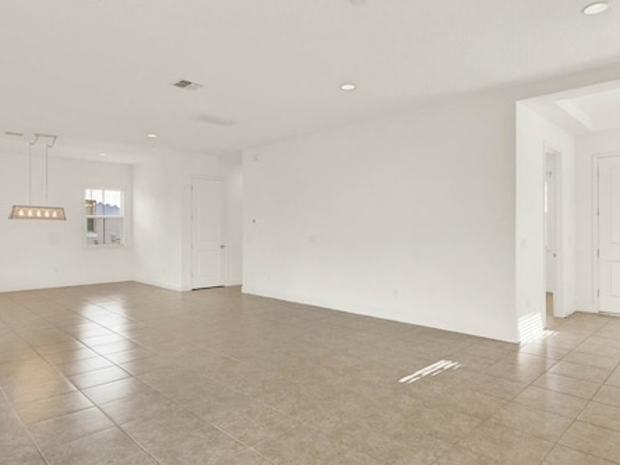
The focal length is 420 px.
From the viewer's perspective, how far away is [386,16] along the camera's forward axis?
9.70 feet

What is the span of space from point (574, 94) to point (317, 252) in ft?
13.3

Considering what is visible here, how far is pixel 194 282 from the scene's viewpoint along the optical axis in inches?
348

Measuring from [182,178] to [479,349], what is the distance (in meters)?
6.62

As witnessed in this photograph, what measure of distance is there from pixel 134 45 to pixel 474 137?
365cm

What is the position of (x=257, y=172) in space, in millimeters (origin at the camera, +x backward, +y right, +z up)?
(-7852, -966, 1130)

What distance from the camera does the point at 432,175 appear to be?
5198mm

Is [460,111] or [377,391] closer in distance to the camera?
[377,391]

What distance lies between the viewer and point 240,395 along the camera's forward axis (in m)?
3.28

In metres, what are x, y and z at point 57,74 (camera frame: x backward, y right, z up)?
(-4.21, -2.48, 1.56)

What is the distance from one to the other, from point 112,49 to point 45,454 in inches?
120

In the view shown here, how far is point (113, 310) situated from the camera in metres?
6.66

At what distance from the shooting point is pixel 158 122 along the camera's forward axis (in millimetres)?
6120

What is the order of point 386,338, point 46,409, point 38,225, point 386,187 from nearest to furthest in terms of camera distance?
1. point 46,409
2. point 386,338
3. point 386,187
4. point 38,225

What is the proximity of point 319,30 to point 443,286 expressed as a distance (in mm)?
3348

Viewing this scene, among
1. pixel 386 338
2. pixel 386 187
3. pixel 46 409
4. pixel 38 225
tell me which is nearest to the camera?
pixel 46 409

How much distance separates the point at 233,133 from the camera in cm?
681

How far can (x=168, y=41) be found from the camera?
3440 mm

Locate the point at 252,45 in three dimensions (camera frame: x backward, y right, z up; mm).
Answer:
(-3498, -479, 1571)

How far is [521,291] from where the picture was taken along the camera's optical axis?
183 inches

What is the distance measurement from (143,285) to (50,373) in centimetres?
580

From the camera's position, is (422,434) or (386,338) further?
(386,338)
